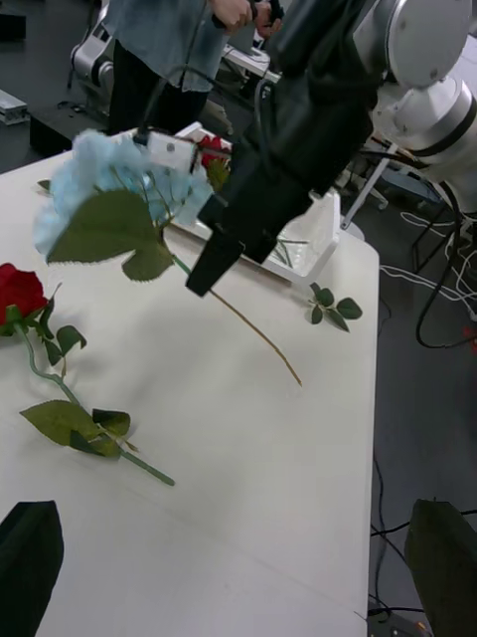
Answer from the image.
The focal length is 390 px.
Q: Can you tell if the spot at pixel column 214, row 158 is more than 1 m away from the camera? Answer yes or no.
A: No.
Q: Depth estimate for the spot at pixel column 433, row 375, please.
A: 2.14 m.
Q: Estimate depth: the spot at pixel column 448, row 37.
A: 0.26 m.
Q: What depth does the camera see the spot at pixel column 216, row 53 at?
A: 1.22 m.
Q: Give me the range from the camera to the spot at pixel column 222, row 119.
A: 3.47 m.
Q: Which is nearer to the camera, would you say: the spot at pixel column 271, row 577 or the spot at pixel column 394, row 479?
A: The spot at pixel column 271, row 577.
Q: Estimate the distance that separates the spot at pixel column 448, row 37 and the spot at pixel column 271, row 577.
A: 0.47 m.
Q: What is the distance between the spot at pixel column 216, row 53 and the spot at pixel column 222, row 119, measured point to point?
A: 2.44 m.
